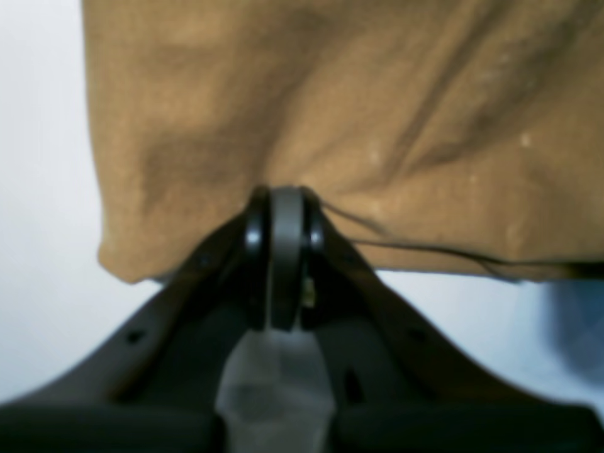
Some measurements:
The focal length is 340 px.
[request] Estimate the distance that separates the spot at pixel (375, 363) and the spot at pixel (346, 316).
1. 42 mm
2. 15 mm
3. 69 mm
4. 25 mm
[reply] 2. 15 mm
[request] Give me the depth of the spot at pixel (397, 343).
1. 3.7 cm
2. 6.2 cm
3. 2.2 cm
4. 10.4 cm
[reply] 2. 6.2 cm
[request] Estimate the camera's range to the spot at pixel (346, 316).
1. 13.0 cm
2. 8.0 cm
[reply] 2. 8.0 cm
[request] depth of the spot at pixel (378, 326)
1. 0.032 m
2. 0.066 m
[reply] 2. 0.066 m
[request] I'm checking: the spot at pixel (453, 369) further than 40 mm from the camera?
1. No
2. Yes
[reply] 2. Yes
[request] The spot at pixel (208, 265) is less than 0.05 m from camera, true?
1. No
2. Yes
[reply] 1. No
